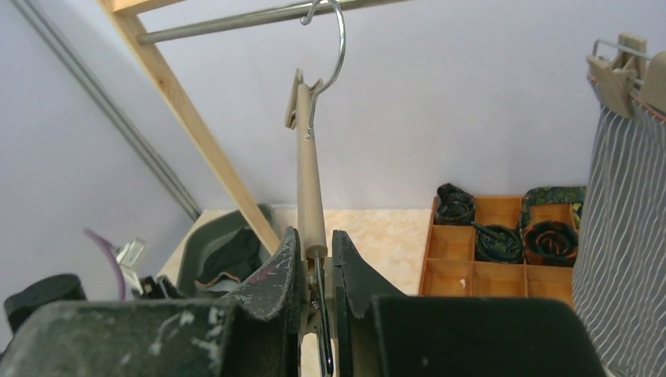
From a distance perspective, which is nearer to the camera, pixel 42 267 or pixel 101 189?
pixel 42 267

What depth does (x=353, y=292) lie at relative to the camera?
8.1 cm

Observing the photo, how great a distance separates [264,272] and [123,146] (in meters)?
0.994

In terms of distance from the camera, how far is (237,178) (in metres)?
0.484

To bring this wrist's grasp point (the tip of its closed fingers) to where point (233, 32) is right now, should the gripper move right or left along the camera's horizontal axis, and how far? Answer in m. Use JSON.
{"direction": "left", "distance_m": 0.188}

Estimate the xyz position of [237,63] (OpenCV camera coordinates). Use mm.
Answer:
(-197, -263, 696)

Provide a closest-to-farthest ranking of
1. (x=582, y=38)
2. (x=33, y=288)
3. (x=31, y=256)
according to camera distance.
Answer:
(x=33, y=288) → (x=582, y=38) → (x=31, y=256)

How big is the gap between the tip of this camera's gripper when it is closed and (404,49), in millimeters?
521

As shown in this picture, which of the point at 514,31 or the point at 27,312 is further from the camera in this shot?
the point at 514,31

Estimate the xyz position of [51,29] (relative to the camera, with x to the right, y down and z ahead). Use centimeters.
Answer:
(-62.1, -35.5, 73.9)

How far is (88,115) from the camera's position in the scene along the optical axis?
826mm

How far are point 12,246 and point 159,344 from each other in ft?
3.040

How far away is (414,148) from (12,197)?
0.837 m

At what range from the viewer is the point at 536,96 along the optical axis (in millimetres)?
568

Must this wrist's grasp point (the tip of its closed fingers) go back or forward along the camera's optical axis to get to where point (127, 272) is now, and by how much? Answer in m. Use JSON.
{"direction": "forward", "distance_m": 0.300}

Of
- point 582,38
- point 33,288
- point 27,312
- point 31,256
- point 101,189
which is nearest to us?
point 27,312

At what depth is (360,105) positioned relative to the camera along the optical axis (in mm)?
682

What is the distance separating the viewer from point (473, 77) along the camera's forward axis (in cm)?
57.8

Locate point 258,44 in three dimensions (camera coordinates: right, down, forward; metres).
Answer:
(-0.144, -0.282, 0.652)

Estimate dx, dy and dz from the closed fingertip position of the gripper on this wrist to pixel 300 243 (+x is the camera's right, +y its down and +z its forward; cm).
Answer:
(-0.8, -0.1, -2.4)

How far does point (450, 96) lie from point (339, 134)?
0.799 ft

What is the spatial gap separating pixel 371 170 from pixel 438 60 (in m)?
0.291

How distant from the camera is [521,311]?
0.034 metres

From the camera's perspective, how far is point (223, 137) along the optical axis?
861mm

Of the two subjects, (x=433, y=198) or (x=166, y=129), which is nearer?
(x=433, y=198)

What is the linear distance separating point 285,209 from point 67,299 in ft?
2.029

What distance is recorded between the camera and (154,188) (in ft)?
3.268
